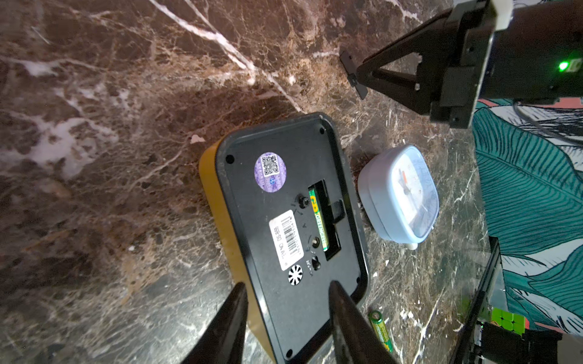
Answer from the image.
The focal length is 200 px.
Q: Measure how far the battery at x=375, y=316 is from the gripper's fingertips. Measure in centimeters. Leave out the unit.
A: 19.8
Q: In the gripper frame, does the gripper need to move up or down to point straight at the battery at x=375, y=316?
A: down
